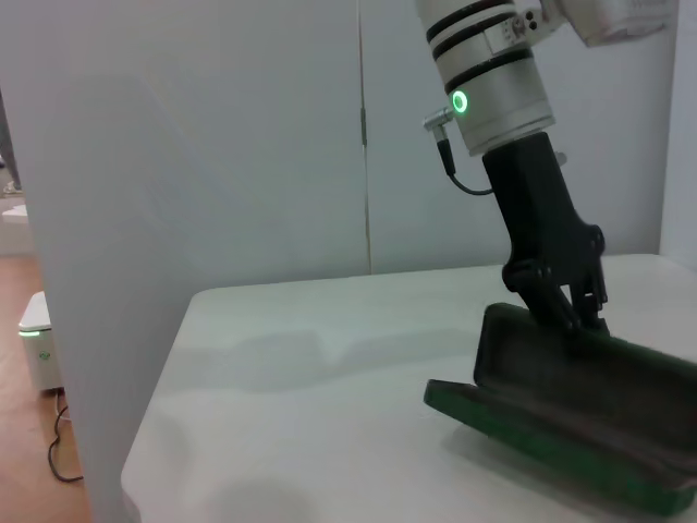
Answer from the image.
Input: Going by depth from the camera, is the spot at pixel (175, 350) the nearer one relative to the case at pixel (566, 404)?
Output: no
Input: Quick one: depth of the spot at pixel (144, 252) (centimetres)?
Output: Its depth is about 79 cm.
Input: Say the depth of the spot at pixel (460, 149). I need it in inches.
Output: Depth: 32 in.
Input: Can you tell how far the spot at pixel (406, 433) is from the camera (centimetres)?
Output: Estimated at 50 cm.
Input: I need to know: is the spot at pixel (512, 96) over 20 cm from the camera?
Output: yes
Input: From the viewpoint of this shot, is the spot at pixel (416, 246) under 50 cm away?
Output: no
